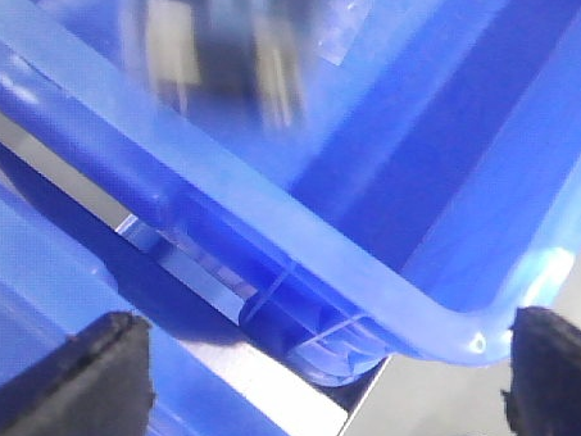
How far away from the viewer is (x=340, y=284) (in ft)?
0.598

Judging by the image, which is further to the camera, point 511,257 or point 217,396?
point 511,257

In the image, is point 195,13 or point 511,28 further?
point 511,28

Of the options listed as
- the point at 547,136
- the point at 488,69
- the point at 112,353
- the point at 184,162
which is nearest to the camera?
the point at 112,353

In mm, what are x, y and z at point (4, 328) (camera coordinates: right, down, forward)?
(-135, 52, 308)

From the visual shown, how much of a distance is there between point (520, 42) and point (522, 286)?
0.308 m

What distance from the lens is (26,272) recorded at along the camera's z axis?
17.2cm

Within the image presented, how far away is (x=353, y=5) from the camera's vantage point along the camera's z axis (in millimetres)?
426

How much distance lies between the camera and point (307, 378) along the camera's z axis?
1.045ft

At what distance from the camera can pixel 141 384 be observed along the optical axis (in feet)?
0.369

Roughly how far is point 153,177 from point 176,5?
0.058m

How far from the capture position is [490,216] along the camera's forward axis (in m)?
0.268

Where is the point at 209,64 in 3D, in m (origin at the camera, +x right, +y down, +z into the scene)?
(-0.028, -0.053, 0.218)

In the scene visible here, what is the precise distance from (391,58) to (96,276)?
300 mm

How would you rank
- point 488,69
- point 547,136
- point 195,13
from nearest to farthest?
point 195,13, point 547,136, point 488,69

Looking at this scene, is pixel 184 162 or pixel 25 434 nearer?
pixel 25 434

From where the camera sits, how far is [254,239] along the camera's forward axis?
0.198 m

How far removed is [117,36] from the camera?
1.201 ft

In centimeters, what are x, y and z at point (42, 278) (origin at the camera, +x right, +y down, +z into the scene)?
(-6.6, 1.6, 17.3)

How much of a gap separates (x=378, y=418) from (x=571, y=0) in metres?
0.855

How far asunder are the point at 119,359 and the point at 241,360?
21.9cm

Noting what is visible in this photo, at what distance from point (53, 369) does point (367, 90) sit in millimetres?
346

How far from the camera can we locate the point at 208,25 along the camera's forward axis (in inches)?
8.37
